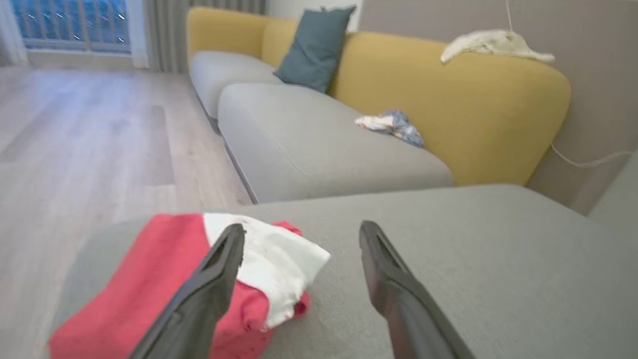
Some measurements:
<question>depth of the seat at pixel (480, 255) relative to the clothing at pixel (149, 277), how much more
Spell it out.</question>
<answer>Twenty-seven centimetres</answer>
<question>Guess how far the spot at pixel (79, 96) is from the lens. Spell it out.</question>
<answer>One hundred ninety-six centimetres</answer>
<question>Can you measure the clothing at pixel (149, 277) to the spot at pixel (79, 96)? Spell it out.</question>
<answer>Two hundred forty-five centimetres</answer>
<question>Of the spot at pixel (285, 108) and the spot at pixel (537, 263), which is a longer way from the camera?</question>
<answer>The spot at pixel (285, 108)</answer>
